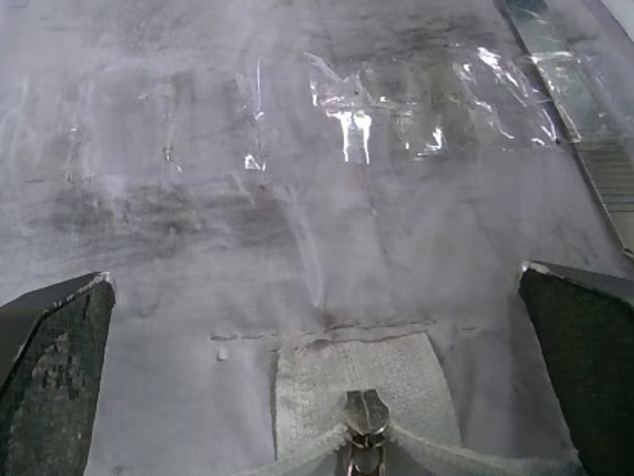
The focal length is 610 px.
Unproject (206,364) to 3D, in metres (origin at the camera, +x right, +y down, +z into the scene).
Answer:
(-0.018, 0.021, 0.098)

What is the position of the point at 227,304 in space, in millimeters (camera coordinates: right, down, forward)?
(-16, 12, 105)

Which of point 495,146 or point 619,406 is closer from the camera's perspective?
point 619,406

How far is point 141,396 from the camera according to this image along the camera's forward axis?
0.094 meters

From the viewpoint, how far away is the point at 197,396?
0.310 feet

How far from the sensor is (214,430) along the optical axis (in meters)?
0.091

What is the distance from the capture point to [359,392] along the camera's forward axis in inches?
3.73

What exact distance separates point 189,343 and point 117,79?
0.070 meters

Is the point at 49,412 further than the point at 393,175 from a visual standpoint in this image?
No

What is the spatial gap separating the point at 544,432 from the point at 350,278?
3.9 cm

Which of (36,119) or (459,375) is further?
(36,119)

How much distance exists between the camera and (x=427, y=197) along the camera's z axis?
119mm

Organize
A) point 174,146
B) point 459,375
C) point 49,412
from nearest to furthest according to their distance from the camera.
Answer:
1. point 49,412
2. point 459,375
3. point 174,146

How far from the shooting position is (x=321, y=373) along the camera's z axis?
9.7 cm

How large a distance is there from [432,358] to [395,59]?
0.077 m

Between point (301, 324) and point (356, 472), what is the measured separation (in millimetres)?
26

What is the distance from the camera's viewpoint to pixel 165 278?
0.107 metres

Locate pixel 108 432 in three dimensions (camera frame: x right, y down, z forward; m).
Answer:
(-0.032, 0.030, 0.090)

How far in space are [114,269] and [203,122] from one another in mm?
39

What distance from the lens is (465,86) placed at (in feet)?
0.442

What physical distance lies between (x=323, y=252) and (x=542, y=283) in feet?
0.121

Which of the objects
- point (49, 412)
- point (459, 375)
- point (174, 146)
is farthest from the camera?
point (174, 146)

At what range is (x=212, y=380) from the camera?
3.79 inches
